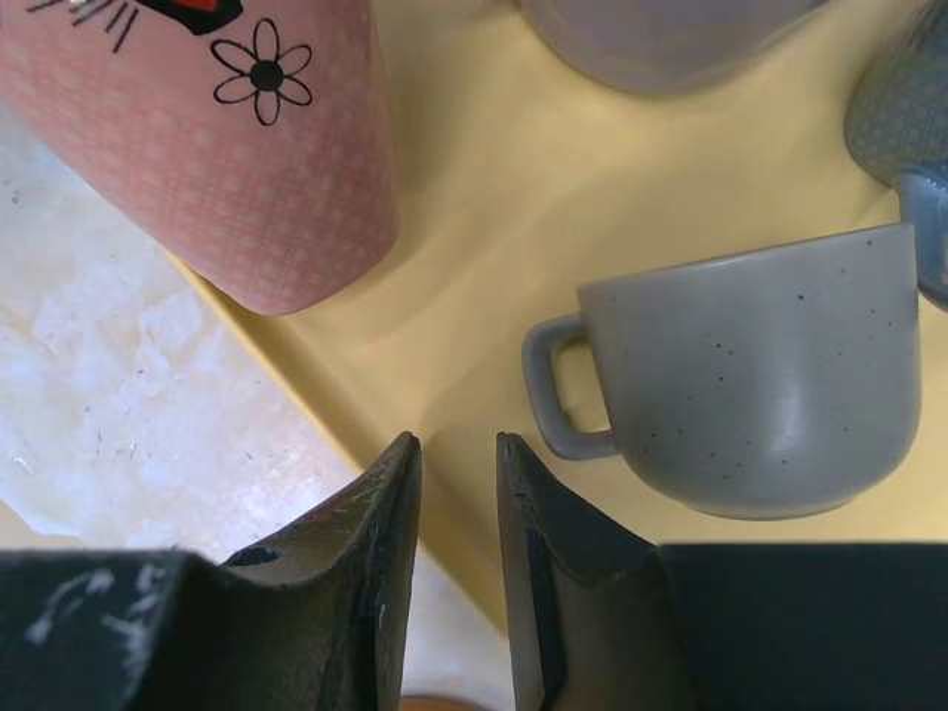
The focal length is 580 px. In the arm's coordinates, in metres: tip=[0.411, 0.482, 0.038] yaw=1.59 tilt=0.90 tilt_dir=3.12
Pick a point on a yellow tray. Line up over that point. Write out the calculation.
Yellow tray: pixel (548, 181)
Spot straight below the gripper: (457, 434)
Offset right in the image: about 0.024 m
Offset up in the image: about 0.070 m
Image right, in the arm's axes = (cos(yaw), sin(yaw)) = (cos(1.59), sin(1.59)) = (-0.019, 1.000)
Image up, in the arm's axes = (-sin(yaw), cos(yaw)) = (-1.000, -0.019)
Move = offset right * image right + offset up * image up = 0.024 * (-0.019, 1.000) + 0.070 * (-1.000, -0.019) = (-0.070, 0.023) m
Goal = tip + move = (0.411, 0.482) + (-0.070, 0.023) = (0.341, 0.505) m
Length of the move = sqrt((-0.070)^2 + 0.023^2) = 0.074 m
Lined up to begin with (within 0.02 m)? 0.074 >= 0.02, so no
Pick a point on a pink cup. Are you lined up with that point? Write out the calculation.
Pink cup: pixel (228, 119)
Spot straight below the gripper: (457, 434)
Offset right in the image: about -0.037 m
Offset up in the image: about 0.054 m
Image right, in the arm's axes = (cos(yaw), sin(yaw)) = (cos(1.59), sin(1.59)) = (-0.019, 1.000)
Image up, in the arm's axes = (-sin(yaw), cos(yaw)) = (-1.000, -0.019)
Move = offset right * image right + offset up * image up = -0.037 * (-0.019, 1.000) + 0.054 * (-1.000, -0.019) = (-0.053, -0.038) m
Goal = tip + move = (0.411, 0.482) + (-0.053, -0.038) = (0.358, 0.444) m
Length of the move = sqrt((-0.053)^2 + (-0.038)^2) = 0.065 m
Lined up (within 0.02 m)? 0.065 >= 0.02, so no
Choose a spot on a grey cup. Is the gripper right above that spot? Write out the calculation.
Grey cup: pixel (759, 371)
Spot straight below the gripper: (457, 434)
Offset right in the image: about 0.049 m
Offset up in the image: about 0.017 m
Image right, in the arm's axes = (cos(yaw), sin(yaw)) = (cos(1.59), sin(1.59)) = (-0.019, 1.000)
Image up, in the arm's axes = (-sin(yaw), cos(yaw)) = (-1.000, -0.019)
Move = offset right * image right + offset up * image up = 0.049 * (-0.019, 1.000) + 0.017 * (-1.000, -0.019) = (-0.018, 0.049) m
Goal = tip + move = (0.411, 0.482) + (-0.018, 0.049) = (0.393, 0.531) m
Length of the move = sqrt((-0.018)^2 + 0.049^2) = 0.052 m
Lined up (within 0.02 m)? 0.052 >= 0.02, so no
